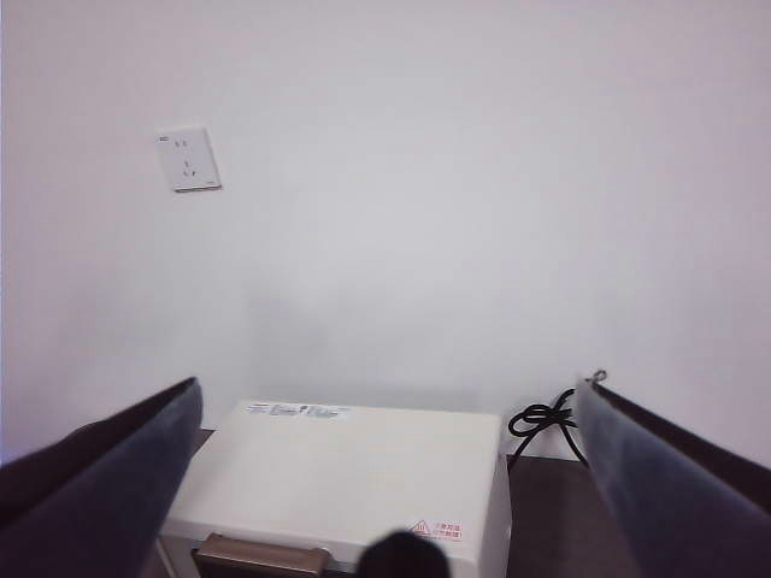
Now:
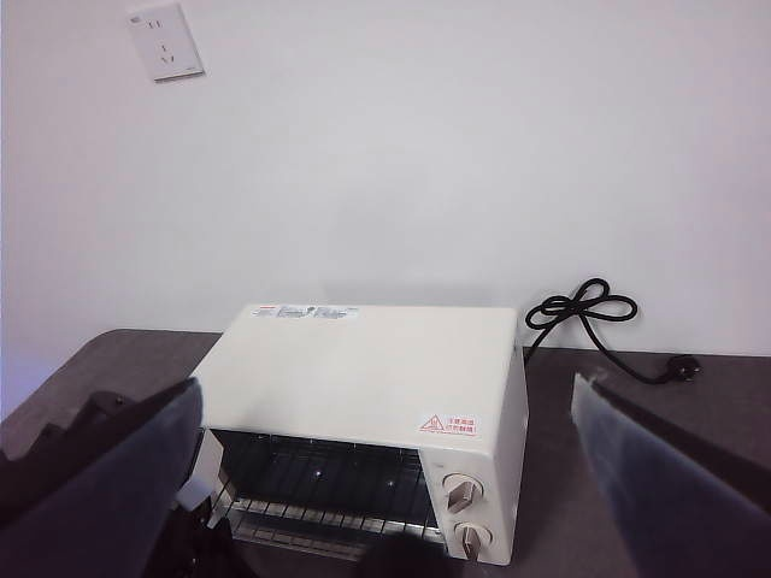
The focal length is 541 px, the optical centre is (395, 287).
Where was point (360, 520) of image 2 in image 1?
out of view
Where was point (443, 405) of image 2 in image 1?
[430, 509]
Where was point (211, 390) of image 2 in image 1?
[201, 487]
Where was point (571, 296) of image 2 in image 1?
[551, 405]
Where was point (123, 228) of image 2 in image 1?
[123, 321]
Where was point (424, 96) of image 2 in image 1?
[418, 218]
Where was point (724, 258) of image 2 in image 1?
[691, 375]
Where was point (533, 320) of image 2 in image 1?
[515, 427]
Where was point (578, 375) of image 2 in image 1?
[560, 485]
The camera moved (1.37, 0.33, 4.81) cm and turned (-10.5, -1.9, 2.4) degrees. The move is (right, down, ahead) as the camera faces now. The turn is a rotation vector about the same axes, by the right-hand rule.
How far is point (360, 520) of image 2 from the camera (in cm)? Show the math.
Same point in image 1: out of view, so can't triangulate
Estimated depth ≈ 60.6 cm
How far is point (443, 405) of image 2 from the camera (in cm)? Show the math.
Same point in image 1: (430, 509)
Lens distortion: small
Corrected for the turn = (430, 509) rotated by (10.5, 1.9, -2.4) degrees = (452, 399)
Disparity in x = 452 − 443 = 9 px, too small to triangulate
Estimated depth ≈ 51.3 cm
